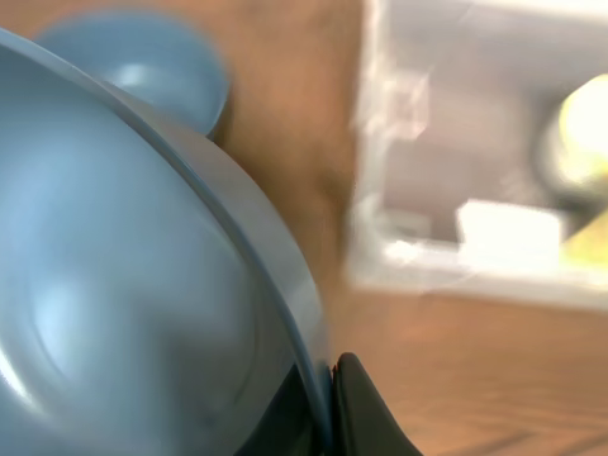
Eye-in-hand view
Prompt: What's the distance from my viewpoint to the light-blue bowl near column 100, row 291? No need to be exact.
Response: It's roughly 14 cm from the lens.

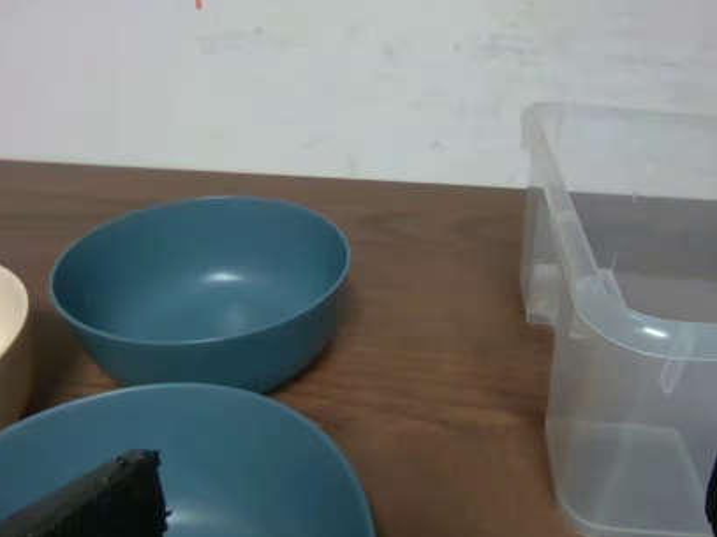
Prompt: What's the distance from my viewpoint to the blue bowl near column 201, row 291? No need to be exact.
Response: It's roughly 42 cm from the lens.

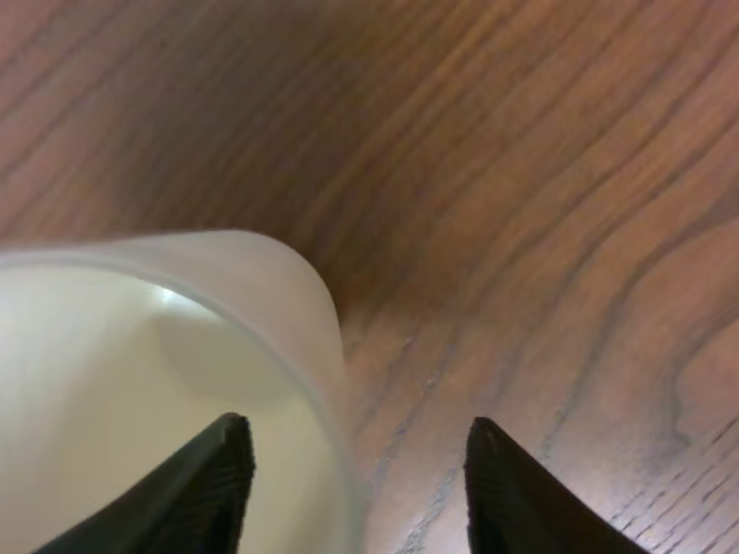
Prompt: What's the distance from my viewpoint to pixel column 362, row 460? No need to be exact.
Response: It's roughly 15 cm from the lens.

